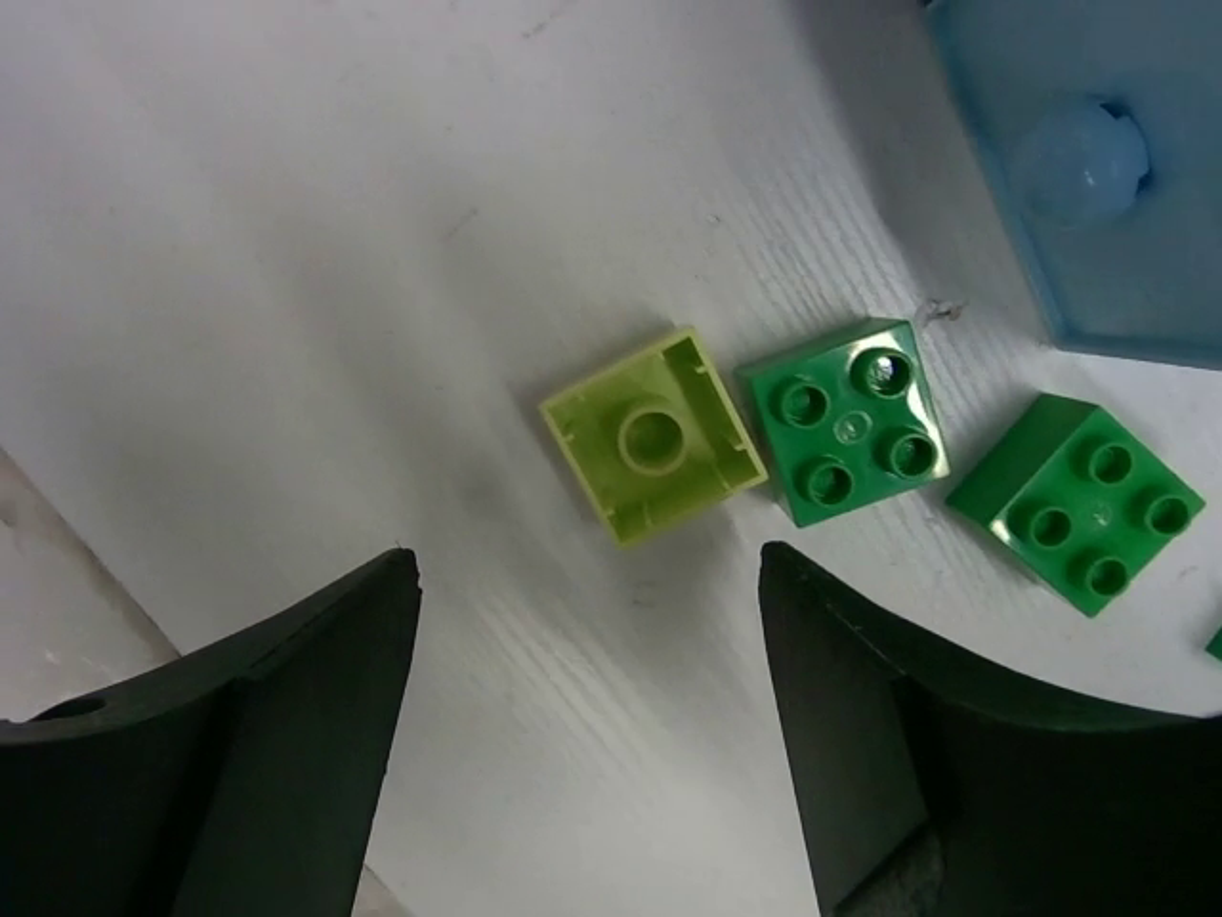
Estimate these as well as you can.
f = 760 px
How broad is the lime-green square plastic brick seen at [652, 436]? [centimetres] Roughly 3.1 cm
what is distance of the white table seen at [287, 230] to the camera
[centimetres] Roughly 15.1 cm
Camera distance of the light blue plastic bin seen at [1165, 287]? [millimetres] Roughly 118 mm
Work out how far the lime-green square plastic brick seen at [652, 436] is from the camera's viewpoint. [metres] Roughly 0.141 m
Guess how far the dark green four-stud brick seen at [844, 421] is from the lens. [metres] Roughly 0.140 m
